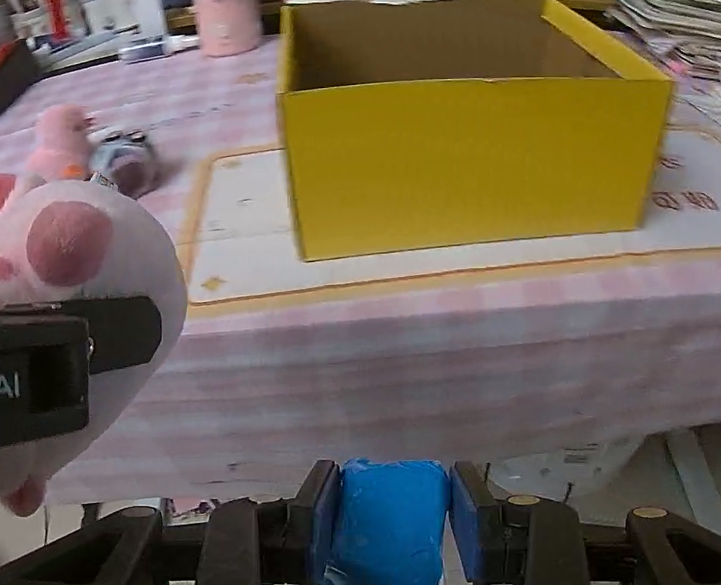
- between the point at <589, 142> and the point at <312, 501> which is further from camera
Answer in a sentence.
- In terms of distance to the camera, between the point at <589, 142> and the point at <312, 501> the larger belongs to the point at <589, 142>.
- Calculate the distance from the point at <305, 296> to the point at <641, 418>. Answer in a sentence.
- The distance separating the point at <305, 296> and the point at <641, 418> is roughly 0.294 meters.
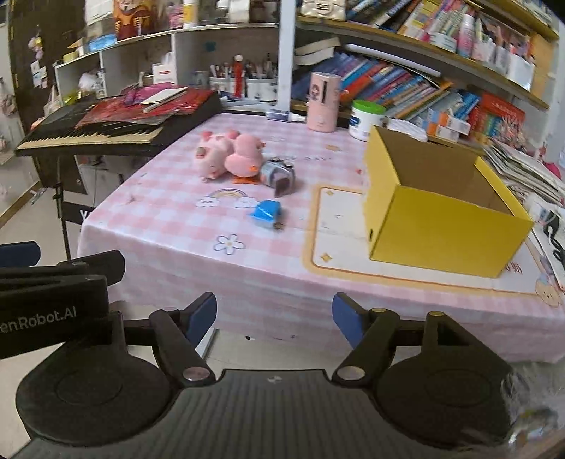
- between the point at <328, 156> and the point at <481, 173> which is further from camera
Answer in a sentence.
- In terms of distance to the camera, between the point at <328, 156> and the point at <481, 173> the larger belongs to the point at <328, 156>.
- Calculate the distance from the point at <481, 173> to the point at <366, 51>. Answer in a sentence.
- The distance separating the point at <481, 173> and the point at <366, 51> is roughly 0.504 meters.
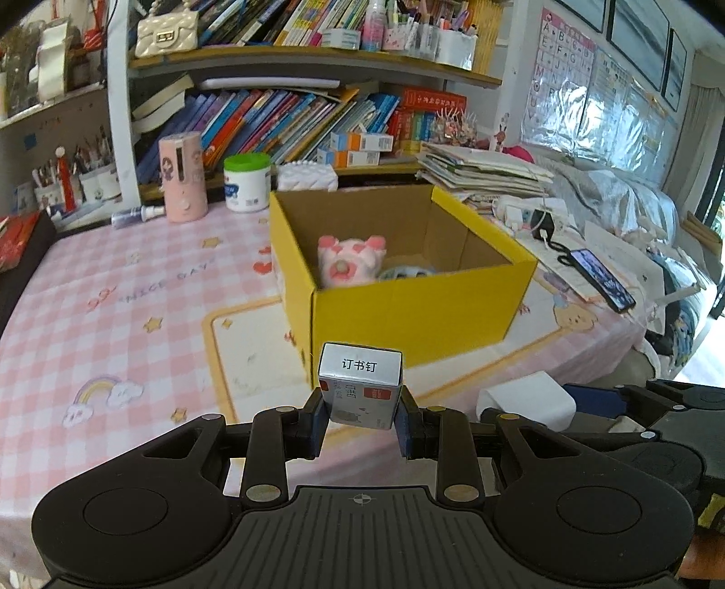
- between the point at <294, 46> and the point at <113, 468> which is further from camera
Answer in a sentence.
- In terms of distance to the camera, between the point at <294, 46> and the point at <113, 468> the larger belongs to the point at <294, 46>.
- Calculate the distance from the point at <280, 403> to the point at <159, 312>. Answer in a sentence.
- The distance separating the point at <280, 403> and the point at <159, 312> is roughly 0.215 meters.
